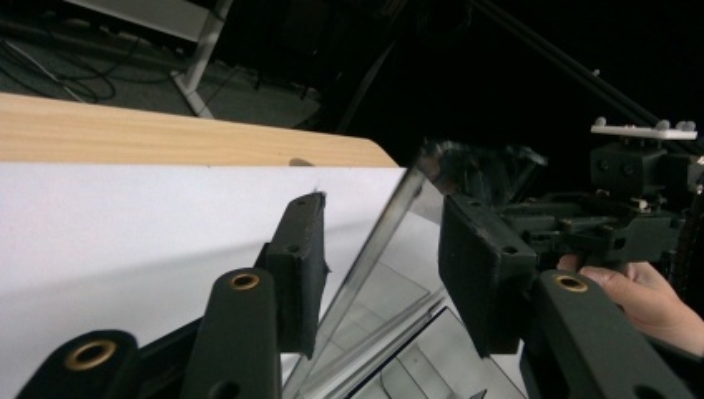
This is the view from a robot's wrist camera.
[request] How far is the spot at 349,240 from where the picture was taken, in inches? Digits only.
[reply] 13.5
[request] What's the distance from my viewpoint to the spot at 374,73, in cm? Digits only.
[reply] 143.8
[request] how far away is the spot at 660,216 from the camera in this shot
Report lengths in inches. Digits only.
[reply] 9.0
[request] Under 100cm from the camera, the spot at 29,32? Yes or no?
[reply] No.
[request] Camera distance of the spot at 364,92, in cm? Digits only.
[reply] 146.3
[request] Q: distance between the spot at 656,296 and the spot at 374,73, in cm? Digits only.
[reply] 133.4
